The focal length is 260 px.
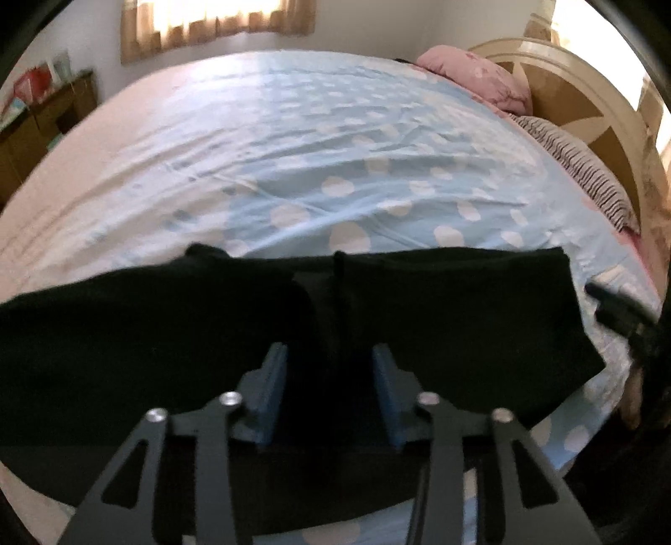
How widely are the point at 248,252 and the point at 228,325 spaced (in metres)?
0.059

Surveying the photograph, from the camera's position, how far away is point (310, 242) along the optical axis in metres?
0.177

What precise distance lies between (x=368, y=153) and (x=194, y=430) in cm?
28.6

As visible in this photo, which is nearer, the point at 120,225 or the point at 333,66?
the point at 120,225

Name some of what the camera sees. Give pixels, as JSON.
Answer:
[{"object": "striped pillow", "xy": [587, 176]}, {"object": "pink pillow", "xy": [474, 79]}, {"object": "wooden headboard", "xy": [578, 97]}]

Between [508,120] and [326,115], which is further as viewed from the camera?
[508,120]

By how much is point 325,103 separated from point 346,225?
29.6cm

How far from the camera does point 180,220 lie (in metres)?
0.175

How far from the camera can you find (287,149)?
0.245 metres

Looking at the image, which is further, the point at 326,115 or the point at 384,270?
the point at 326,115

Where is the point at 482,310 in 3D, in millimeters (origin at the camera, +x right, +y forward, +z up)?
(109, 159, -19)

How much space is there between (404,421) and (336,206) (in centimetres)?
17.2

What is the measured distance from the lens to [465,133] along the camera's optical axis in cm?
37.1

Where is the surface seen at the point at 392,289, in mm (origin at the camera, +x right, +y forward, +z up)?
(38, 150, -3)

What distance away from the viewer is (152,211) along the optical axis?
0.572 feet

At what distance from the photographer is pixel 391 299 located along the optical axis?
0.147m

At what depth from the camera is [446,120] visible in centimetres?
39.1

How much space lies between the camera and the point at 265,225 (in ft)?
0.600
